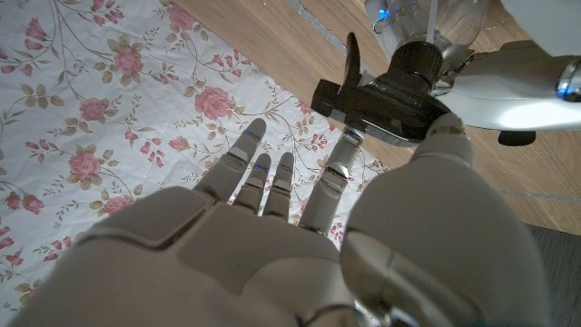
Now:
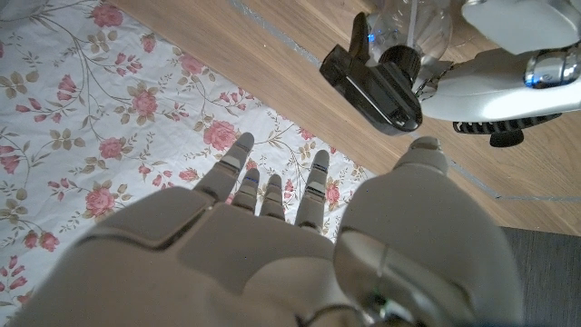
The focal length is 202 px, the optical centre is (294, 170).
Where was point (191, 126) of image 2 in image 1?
[180, 91]
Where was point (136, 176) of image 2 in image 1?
[122, 142]
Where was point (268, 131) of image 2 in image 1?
[265, 102]
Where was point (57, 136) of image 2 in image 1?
[30, 92]
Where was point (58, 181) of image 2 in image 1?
[36, 142]
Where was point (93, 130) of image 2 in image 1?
[72, 88]
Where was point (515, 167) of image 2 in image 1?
[516, 163]
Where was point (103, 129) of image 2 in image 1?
[82, 87]
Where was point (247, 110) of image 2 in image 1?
[243, 77]
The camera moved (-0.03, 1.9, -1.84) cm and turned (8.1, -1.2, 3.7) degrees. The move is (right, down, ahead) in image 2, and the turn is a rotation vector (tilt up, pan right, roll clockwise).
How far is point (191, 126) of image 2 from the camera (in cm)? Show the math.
Match in image 1: (180, 91)
Lens distortion: small, but non-square pixels can throw off triangulation
Depth by eye ≈ 54.7 cm
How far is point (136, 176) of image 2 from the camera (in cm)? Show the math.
Match in image 1: (122, 142)
Lens distortion: small
Corrected for the turn = (122, 142) rotated by (-8.1, 1.2, -3.7) degrees = (130, 182)
Parallax in x = 130 - 136 = -6 px, too small to triangulate
Depth by eye ≈ 50.2 cm
